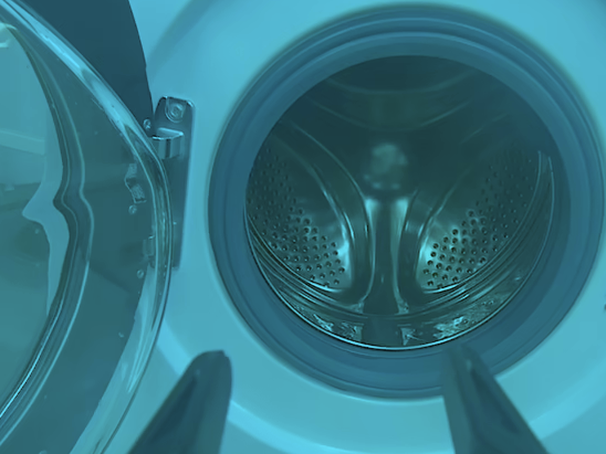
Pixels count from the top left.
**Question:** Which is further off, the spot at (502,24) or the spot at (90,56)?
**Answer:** the spot at (502,24)

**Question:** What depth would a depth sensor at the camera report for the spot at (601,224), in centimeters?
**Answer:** approx. 44.8 cm

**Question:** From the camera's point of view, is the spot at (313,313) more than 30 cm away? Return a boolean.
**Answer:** true

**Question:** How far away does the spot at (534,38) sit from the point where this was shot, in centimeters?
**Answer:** approx. 41.7 cm

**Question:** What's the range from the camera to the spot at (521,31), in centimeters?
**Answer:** approx. 41.8 cm

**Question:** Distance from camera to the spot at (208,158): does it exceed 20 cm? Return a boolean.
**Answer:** true

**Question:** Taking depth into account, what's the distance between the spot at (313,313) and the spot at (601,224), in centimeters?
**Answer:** approx. 26.6 cm

